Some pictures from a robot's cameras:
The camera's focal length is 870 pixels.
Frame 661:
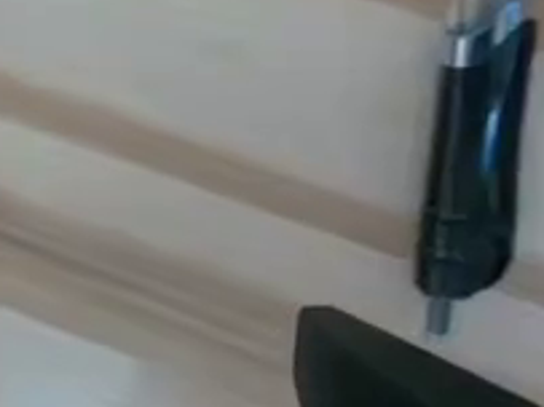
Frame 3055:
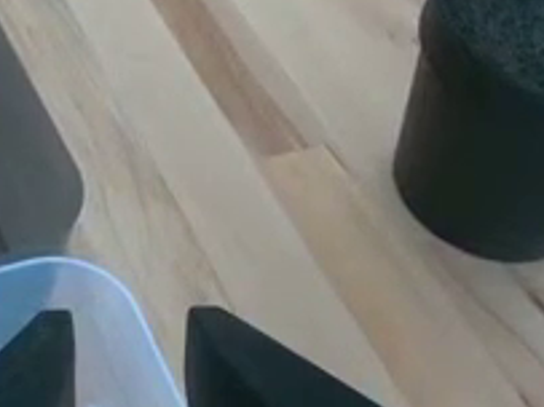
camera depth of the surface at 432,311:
38.0 cm
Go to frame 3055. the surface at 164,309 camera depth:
34.5 cm
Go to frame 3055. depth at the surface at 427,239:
40.4 cm
